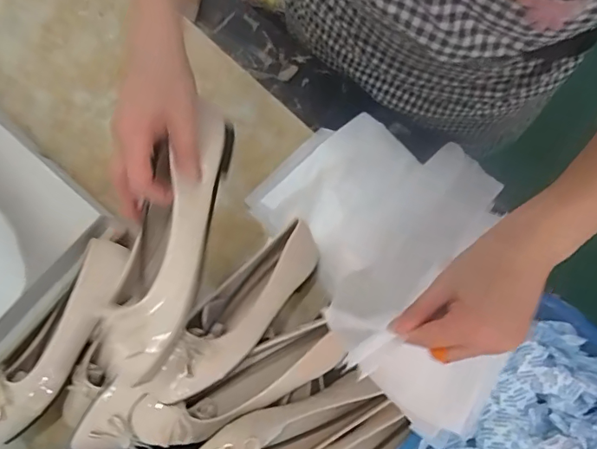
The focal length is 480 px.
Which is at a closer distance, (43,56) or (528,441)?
(528,441)

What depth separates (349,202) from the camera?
62.5 centimetres

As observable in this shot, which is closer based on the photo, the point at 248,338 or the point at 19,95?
the point at 248,338

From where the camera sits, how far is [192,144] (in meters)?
0.407

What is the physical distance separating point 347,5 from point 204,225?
0.906 feet

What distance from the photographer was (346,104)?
0.687m

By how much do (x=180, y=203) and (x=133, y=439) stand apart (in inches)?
11.68

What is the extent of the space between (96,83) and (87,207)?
21.6 centimetres

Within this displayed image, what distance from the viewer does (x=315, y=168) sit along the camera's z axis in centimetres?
64.6

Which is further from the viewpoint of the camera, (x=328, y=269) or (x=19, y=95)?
(x=19, y=95)

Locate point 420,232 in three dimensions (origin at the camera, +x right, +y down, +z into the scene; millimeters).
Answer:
(154, 11, 606)

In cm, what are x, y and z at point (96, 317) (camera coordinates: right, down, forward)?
(-24.0, 11.1, 58.2)

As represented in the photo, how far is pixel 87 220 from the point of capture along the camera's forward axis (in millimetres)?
573

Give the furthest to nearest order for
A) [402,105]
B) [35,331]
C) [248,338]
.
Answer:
[402,105], [35,331], [248,338]

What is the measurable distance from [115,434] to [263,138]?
0.409 metres

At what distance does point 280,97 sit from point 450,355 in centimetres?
46.1

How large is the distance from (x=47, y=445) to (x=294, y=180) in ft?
1.482

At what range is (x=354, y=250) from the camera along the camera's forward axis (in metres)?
0.603

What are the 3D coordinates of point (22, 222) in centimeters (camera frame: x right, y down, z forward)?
(-30.1, -0.2, 54.0)

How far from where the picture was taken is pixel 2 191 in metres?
0.542

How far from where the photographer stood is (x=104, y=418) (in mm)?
541

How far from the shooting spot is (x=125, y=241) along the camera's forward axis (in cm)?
63.7

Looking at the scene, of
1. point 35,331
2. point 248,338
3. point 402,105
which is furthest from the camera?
point 402,105
